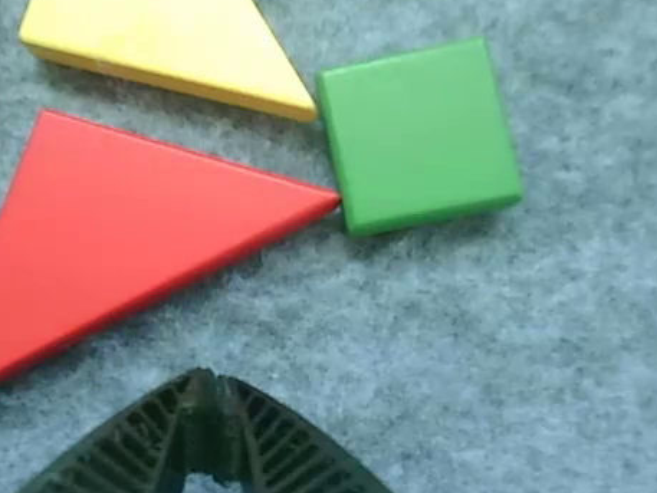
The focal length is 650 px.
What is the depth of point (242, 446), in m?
0.109
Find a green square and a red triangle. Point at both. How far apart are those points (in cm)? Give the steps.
Green square: pixel (420, 144), depth ≈ 12.8 cm
Red triangle: pixel (114, 219), depth ≈ 13.1 cm
Difference in the image plane ≈ 6.3 cm
Depth difference = 13.1 − 12.8 = 0.3 cm
Straight-line distance = √(difference in the image plane² + depth difference²) = √(6.3² + 0.3²) = 6.3 cm
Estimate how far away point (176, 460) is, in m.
0.106
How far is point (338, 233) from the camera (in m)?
0.137
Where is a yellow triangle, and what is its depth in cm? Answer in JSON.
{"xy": [140, 0], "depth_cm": 13.7}
